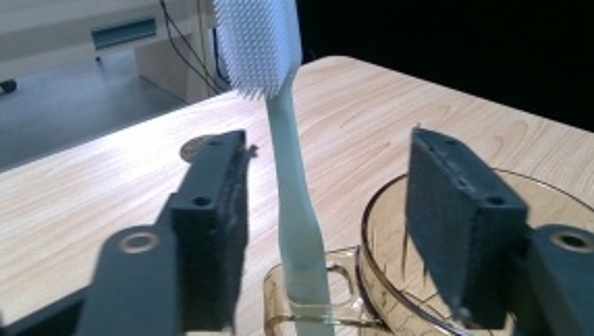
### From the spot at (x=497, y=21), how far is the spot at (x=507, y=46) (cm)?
6.3 centimeters

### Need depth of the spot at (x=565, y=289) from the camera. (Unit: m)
0.061 meters

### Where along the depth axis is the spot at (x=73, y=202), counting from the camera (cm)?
31.6 centimeters

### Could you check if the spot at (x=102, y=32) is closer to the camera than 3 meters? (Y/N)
Y

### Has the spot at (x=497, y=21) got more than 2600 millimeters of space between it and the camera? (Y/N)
N

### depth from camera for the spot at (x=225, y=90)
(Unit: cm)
176.3 centimeters

